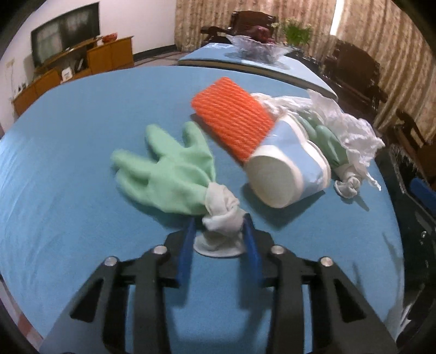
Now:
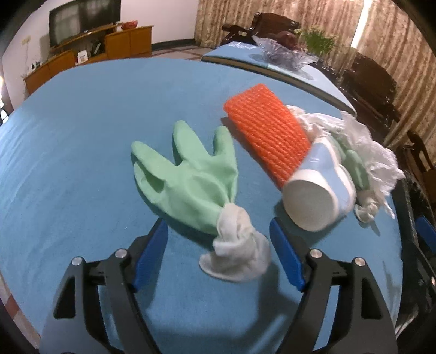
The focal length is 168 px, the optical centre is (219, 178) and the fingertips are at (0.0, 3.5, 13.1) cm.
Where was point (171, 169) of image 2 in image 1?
[153, 164]
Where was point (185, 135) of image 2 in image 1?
[158, 135]
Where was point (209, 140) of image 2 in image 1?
[180, 135]
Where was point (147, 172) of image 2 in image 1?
[130, 173]
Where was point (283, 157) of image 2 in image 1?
[246, 140]
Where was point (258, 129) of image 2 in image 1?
[222, 119]
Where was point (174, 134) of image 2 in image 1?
[147, 137]
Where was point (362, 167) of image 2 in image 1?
[335, 141]
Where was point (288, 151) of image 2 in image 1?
[252, 134]
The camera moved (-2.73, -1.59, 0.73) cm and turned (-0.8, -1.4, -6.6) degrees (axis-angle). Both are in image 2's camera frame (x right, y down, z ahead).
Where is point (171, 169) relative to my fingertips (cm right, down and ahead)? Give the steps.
Match in image 1: (153, 164)
Lens distortion: too large to triangulate
Estimated depth ≈ 13.6 cm
Right of the camera = (x - centre x) * depth / focal length = (171 - 219) * 13.6 / 168 = -3.9 cm
Down from the camera = (y - centre y) * depth / focal length = (169 - 178) * 13.6 / 168 = -0.7 cm
Offset = (right, down, depth) - fingertips = (-3.9, -0.7, 13.6) - (0.0, 3.5, 13.1) = (-3.9, -4.2, 0.5) cm
Would the fingertips close on that exact spot? no
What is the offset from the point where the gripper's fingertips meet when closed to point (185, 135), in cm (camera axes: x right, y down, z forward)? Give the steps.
Match in image 1: (158, 135)
Lens distortion: too large to triangulate
Estimated depth ≈ 16.4 cm
Right of the camera = (x - centre x) * depth / focal length = (185 - 219) * 16.4 / 168 = -3.3 cm
Down from the camera = (y - centre y) * depth / focal length = (135 - 178) * 16.4 / 168 = -4.2 cm
Offset = (right, down, depth) - fingertips = (-3.3, -4.2, 16.4) - (0.0, 3.5, 13.1) = (-3.3, -7.7, 3.3) cm
Would the fingertips close on that exact spot? no
